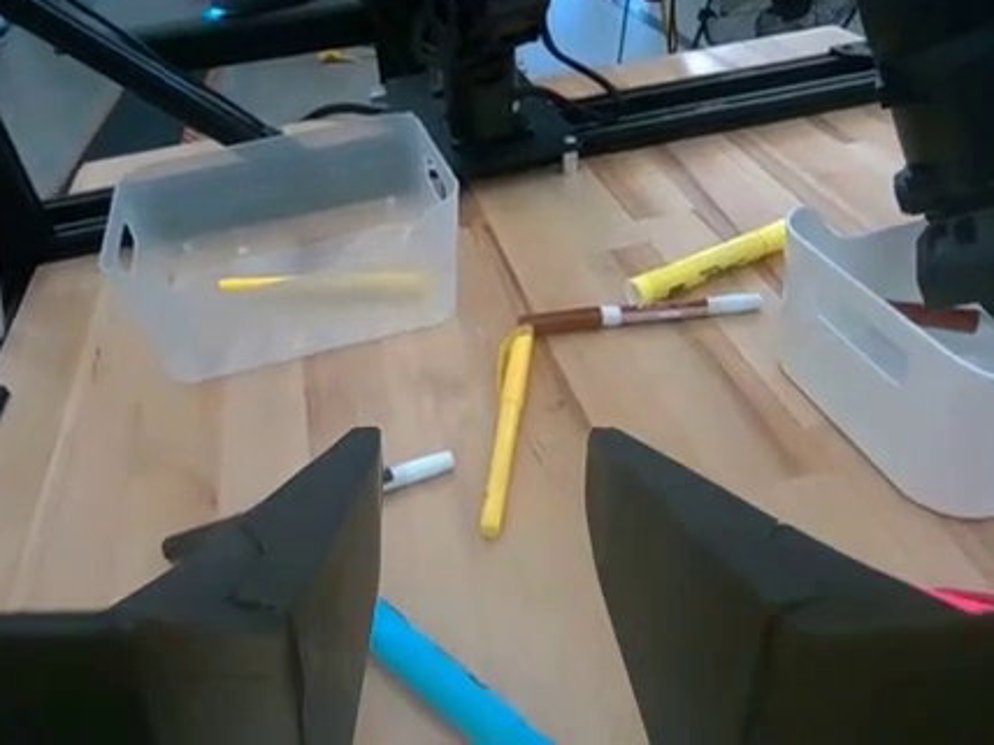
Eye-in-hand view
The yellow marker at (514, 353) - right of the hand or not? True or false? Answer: True
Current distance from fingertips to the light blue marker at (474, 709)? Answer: 18.0 cm
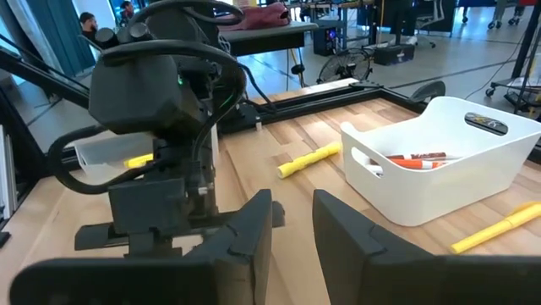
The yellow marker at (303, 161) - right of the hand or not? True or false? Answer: True
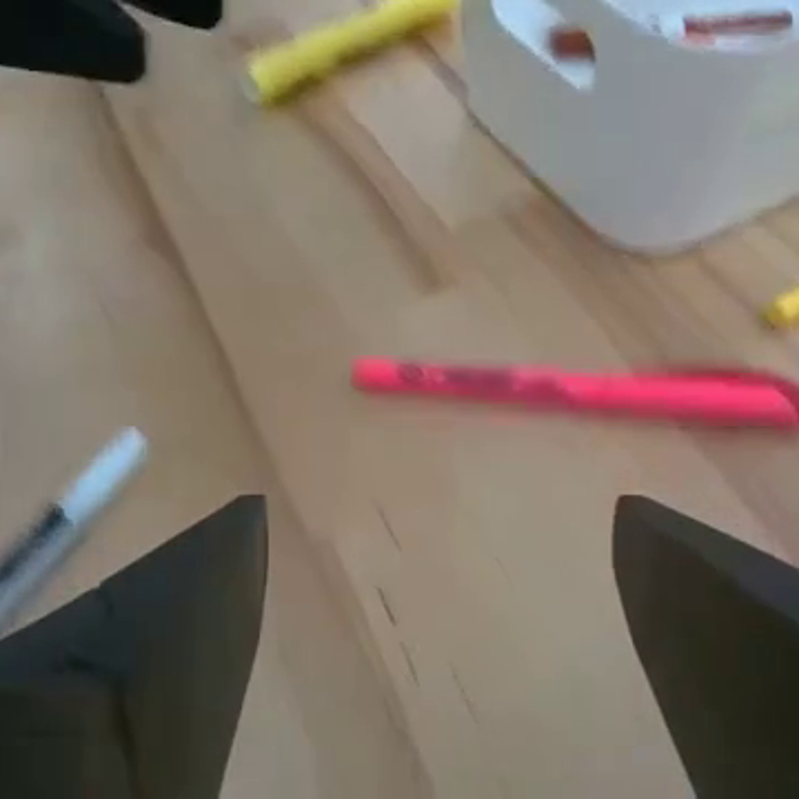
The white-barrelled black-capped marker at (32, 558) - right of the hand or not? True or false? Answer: False
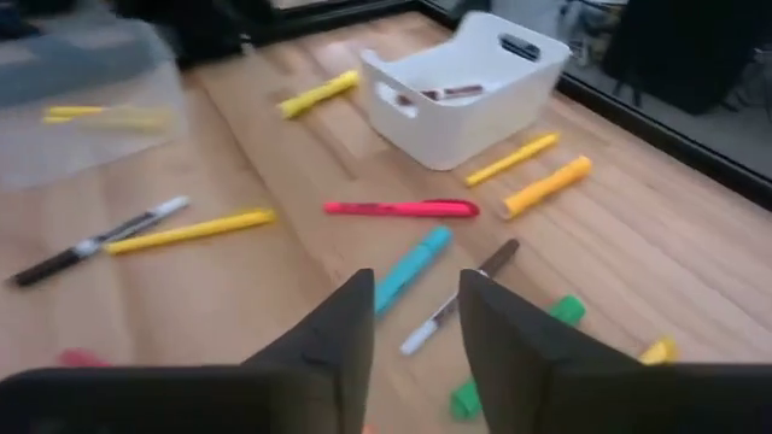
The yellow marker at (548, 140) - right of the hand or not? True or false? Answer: True
